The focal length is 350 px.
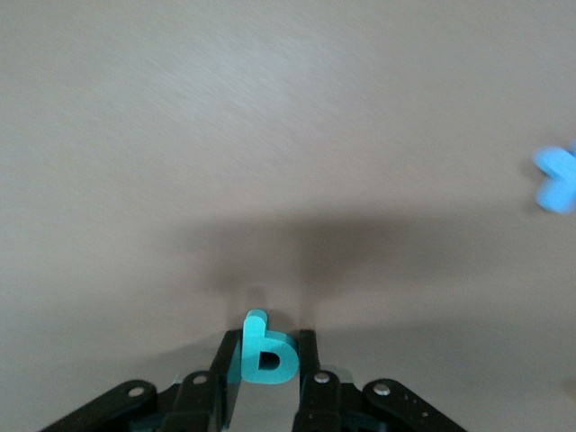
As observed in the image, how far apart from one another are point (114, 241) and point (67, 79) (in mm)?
70

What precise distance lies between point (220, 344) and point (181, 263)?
0.039 metres

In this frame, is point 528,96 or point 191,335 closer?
point 528,96

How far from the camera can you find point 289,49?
0.138 meters

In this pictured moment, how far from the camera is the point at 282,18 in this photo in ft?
0.447

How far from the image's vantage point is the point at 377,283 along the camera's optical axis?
0.500 ft

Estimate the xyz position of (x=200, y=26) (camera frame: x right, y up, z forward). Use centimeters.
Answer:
(-3.6, 7.7, 13.8)

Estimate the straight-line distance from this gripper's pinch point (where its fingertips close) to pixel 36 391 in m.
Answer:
0.115

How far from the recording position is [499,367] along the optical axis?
0.156 metres

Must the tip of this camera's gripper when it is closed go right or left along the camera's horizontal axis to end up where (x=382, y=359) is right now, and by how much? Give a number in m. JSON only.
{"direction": "right", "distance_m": 0.052}

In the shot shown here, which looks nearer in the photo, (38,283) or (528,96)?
(528,96)

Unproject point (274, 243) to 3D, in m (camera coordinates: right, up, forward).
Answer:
(-0.007, -0.010, 0.151)

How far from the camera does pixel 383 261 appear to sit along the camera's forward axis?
0.150 metres

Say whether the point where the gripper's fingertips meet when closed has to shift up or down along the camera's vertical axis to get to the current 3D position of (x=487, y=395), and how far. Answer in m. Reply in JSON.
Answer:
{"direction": "down", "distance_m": 0.019}

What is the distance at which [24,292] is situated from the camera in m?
0.160

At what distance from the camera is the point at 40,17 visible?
140 mm

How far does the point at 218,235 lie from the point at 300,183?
4.2cm

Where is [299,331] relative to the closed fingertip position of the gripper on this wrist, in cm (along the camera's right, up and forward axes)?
(1.4, 1.2, -0.7)

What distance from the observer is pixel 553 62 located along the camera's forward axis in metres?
0.135

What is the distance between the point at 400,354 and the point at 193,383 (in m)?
0.093

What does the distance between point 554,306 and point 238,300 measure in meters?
0.138

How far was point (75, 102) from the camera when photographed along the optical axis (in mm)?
145

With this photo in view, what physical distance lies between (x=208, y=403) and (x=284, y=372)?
5.4cm

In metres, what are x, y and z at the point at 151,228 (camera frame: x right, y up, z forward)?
(-0.061, -0.004, 0.152)
